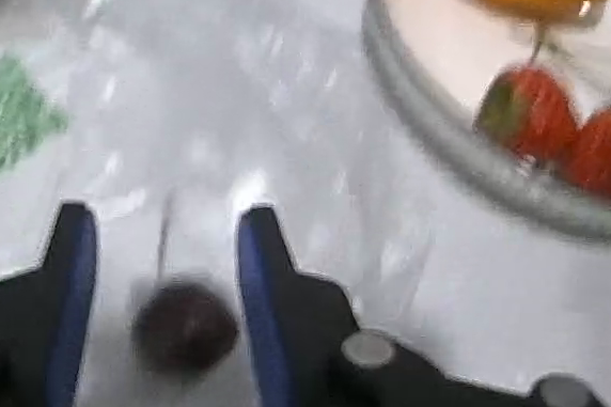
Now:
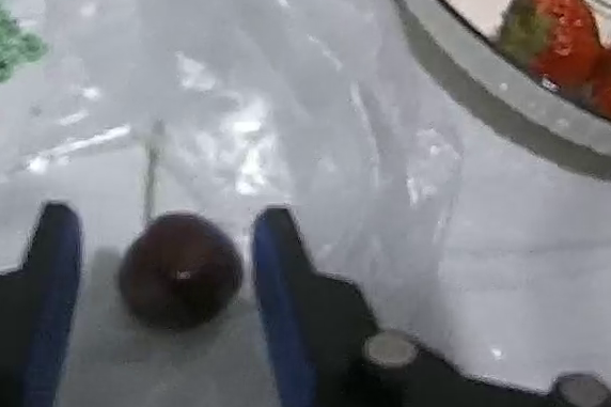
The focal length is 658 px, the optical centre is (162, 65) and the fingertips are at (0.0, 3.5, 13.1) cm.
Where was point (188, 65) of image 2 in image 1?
[198, 141]
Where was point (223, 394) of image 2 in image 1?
out of view
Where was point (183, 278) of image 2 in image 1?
[188, 328]
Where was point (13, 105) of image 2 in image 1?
[41, 174]
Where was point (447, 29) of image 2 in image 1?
[432, 106]
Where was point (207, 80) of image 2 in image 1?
[214, 156]
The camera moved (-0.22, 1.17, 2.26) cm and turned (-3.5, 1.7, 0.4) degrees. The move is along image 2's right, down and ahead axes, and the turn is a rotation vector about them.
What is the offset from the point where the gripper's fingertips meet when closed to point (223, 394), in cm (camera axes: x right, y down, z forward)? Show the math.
Same point in image 1: out of view, so can't triangulate
Estimated depth ≈ 13.6 cm
Right of the camera ≈ 1.4 cm
Down from the camera ≈ 7.5 cm
Offset = (right, down, depth) - fingertips = (1.4, 7.5, 13.6) - (0.0, 3.5, 13.1) = (1.4, 4.0, 0.5) cm
If I closed now, would that point be between the fingertips? no
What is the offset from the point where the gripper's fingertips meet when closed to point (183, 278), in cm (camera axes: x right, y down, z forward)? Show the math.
Same point in image 1: (188, 328)
Lens distortion: noticeable, but triangulation still works here
Corrected for the turn = (188, 328) rotated by (3.5, -1.7, -0.4) degrees = (170, 282)
Disparity in x = 170 - 183 = -13 px
Pixels from centre = 170 - 162 = 8 px
Depth = (focal length * move right - pixels from centre * move ahead) / disparity = (658 * (-0.22) - 8 * 2.26) / (-13) = (-144.76 - 18.08) / (-13) = -162.84 / (-13) = 12.5 cm
Right of the camera ≈ 0.4 cm
Down from the camera ≈ 4.2 cm
Offset = (right, down, depth) - fingertips = (0.4, 4.2, 12.5) - (0.0, 3.5, 13.1) = (0.4, 0.7, -0.6) cm
If I closed now, would that point be between the fingertips? yes
